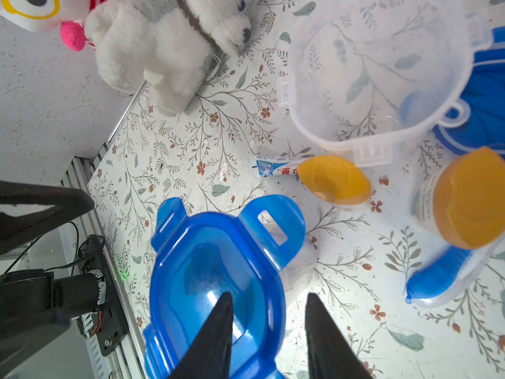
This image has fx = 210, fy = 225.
In the direction the gripper is pointing, how far off is the small toothpaste tube, in cm?
Answer: 17.8 cm
Report the distance the blue lid at (219, 253) lies ahead of the fingertips along the gripper's heading. (Unit: cm)
Answer: 2.2 cm
In the camera on the hand, the blue lid at (219, 253) is how much up or down from the gripper center line, in cm?
Answer: up: 0.9 cm
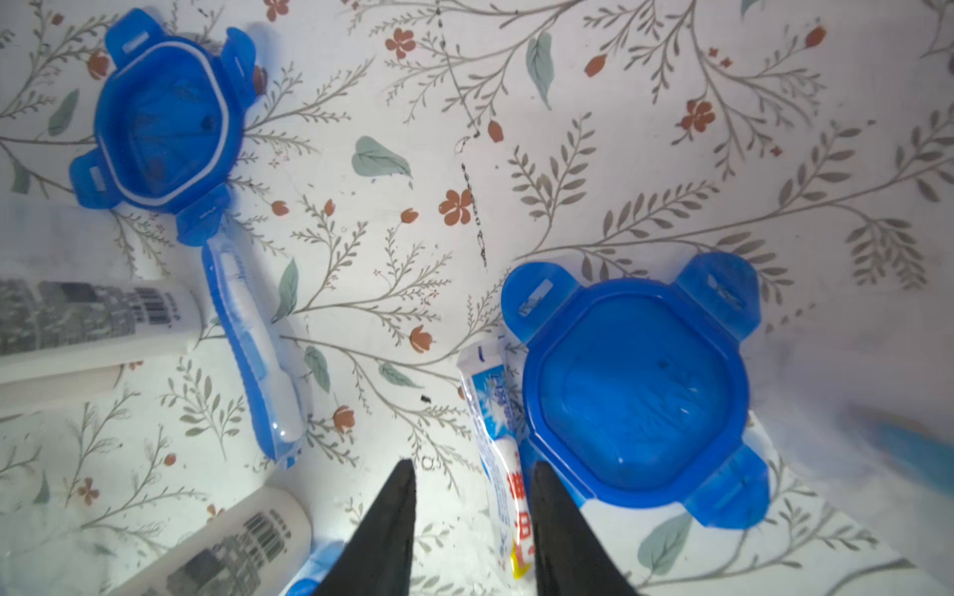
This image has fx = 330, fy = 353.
In the direction the gripper is pointing, how far off is the toothpaste tube at (482, 365), in cm?
Answer: 4.9 cm
Report the distance the blue lid at (634, 373) lies ahead of the fingertips along the gripper's heading. (Unit: cm)
Answer: 4.9 cm
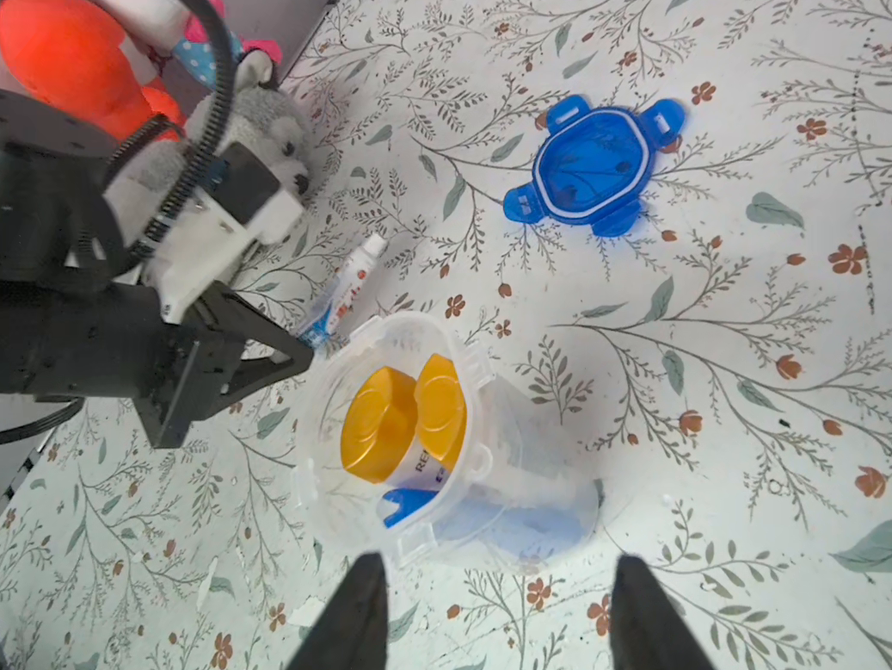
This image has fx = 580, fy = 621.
In the direction the gripper is pointing, how far off is the toothpaste tube, in cm?
Answer: 33.8 cm
Report the distance the blue lid at (593, 163) lies ahead of the fingertips along the gripper's heading. (Unit: cm)
Answer: 32.5 cm
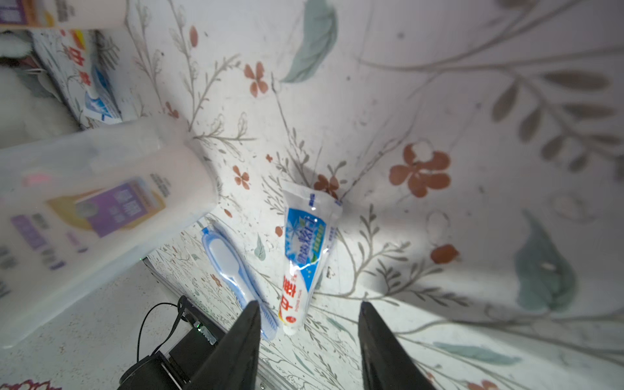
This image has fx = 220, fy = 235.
In the direction the gripper is pointing, how far off is the toothpaste tube at (313, 213), in cm?
Answer: 2.0 cm
Report the distance the toothbrush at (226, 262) lies ahead of the fingertips along the gripper's heading. (Unit: cm)
Answer: 6.7 cm
